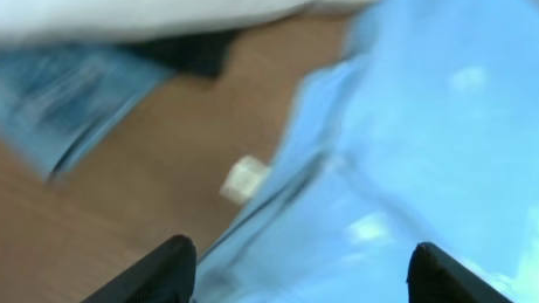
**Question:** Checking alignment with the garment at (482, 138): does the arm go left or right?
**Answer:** right

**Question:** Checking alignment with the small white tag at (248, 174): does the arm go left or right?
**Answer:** left

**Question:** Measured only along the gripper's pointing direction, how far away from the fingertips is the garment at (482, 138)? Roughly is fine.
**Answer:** 19 centimeters

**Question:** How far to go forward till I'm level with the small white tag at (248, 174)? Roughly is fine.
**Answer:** 17 centimeters

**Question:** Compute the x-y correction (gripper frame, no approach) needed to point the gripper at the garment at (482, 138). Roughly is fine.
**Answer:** right by 14 centimeters, then down by 7 centimeters

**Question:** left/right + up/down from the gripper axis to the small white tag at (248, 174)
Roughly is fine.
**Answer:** left by 4 centimeters, then down by 9 centimeters

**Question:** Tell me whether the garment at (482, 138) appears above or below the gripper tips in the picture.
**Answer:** above

